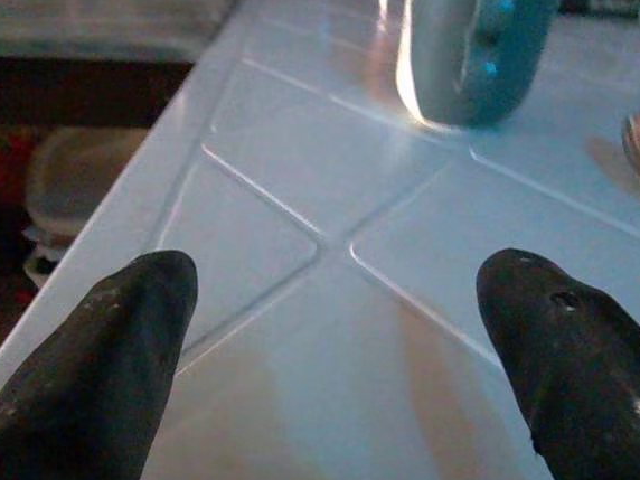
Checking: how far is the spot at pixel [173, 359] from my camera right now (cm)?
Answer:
8.7
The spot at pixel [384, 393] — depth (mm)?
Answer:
132
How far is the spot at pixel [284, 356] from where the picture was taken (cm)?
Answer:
14.0
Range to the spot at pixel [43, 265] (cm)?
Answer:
81.2
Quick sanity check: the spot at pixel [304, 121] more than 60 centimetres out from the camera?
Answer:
No
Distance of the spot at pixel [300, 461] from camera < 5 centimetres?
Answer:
No
